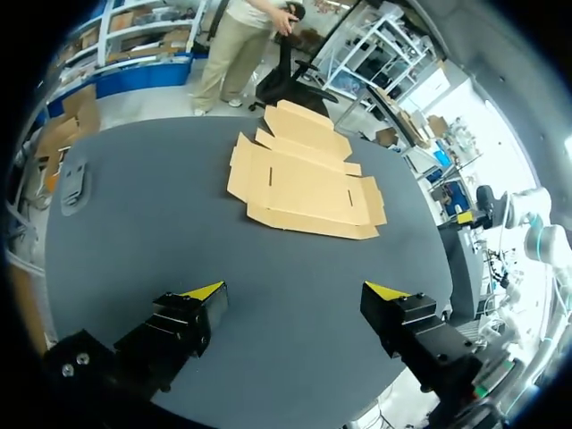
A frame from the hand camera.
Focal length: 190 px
I'd like the distance from the camera to the spot at column 155, row 179. (Unit: cm)
23.9 cm
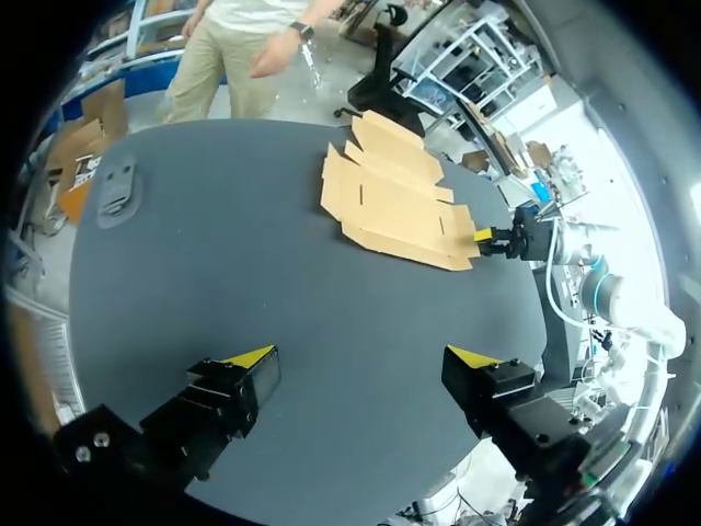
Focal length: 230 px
I'd like the distance from the camera to the spot at column 459, row 316. (Unit: cm)
40.2 cm
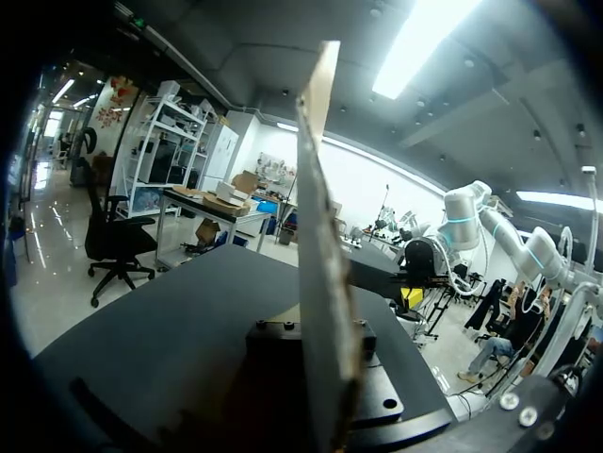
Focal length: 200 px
I'd like the distance from the camera to the spot at column 450, row 131. (Unit: cm)
266.4 cm
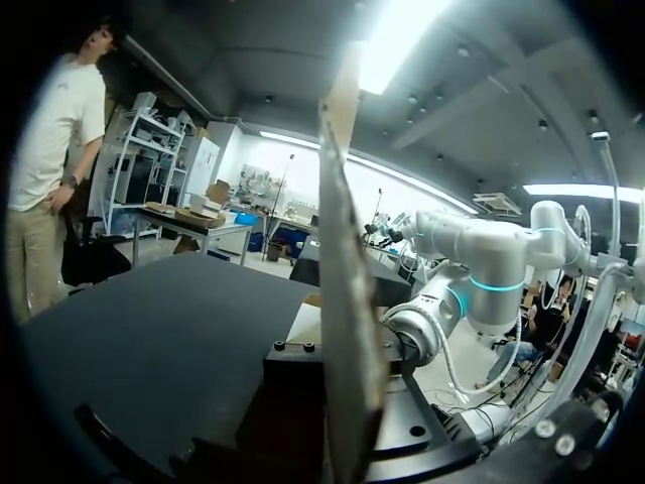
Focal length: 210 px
I'd like the distance from the camera to the spot at column 216, row 278. (Unit: cm)
54.4 cm
